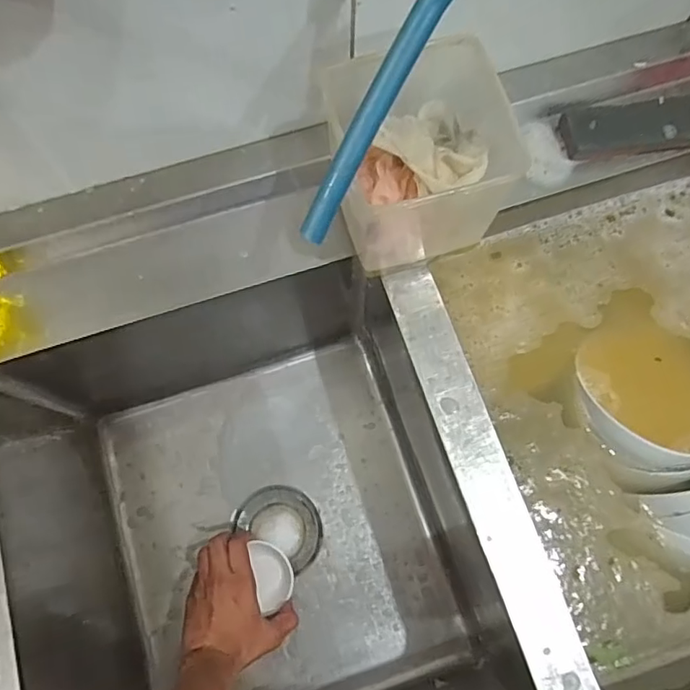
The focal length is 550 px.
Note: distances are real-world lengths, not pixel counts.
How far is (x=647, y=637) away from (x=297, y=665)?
40.0cm

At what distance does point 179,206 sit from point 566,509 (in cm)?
49.9

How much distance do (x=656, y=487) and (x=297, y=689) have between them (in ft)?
1.574

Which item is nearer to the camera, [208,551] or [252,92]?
[252,92]

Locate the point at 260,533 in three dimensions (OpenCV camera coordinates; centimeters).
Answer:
(-11.3, 25.3, 73.1)

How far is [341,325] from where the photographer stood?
0.792m

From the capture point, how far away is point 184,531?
28.31 inches

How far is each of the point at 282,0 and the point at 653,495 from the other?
0.567 metres

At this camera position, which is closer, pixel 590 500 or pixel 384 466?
pixel 590 500

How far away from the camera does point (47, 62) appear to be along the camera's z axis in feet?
1.377

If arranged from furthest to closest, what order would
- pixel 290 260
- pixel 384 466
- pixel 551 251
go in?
pixel 384 466, pixel 551 251, pixel 290 260

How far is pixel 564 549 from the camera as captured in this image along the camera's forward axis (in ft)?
1.786

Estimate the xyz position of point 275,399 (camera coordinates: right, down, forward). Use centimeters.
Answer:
(-9.9, 7.8, 77.6)

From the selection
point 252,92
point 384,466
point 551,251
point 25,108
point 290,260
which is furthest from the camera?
point 384,466

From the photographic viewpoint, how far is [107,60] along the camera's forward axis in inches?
17.07

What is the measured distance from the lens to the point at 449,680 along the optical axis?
652 mm

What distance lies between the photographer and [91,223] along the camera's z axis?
0.539 meters

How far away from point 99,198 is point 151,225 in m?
0.057

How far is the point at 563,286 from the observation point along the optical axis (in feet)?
2.044

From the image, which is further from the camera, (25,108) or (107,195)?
(107,195)

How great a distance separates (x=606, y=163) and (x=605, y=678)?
52.0cm

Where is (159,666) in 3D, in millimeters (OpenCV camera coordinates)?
(-228, 396, 672)

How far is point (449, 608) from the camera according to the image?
690 mm
